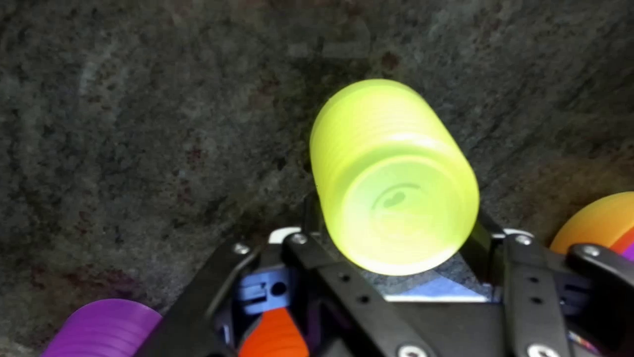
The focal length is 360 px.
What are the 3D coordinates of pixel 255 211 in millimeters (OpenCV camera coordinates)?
(-39, 19, 221)

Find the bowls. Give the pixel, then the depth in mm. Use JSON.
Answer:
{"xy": [597, 225], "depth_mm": 209}

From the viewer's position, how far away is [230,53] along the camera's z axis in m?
0.197

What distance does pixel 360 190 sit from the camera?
0.128 meters

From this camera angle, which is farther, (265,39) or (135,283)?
(135,283)

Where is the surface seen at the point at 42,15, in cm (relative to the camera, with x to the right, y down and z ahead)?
(-14.2, -8.5, 18.7)

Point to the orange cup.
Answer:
(274, 336)

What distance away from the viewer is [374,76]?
0.205 m

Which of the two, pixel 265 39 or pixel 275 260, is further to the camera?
pixel 265 39

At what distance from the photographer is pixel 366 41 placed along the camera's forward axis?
0.658 ft

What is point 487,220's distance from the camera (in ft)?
0.459

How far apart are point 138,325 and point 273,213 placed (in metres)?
0.104

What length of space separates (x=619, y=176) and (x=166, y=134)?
280 millimetres

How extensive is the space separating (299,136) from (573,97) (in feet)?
0.540

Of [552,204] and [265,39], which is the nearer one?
[265,39]

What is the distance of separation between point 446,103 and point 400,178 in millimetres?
107

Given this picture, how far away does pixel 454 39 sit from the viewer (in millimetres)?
203

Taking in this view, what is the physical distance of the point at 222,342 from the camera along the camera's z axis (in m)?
0.082

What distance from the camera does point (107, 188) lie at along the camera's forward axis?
21.2cm

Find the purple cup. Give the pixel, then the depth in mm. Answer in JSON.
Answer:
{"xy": [103, 328], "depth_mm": 207}
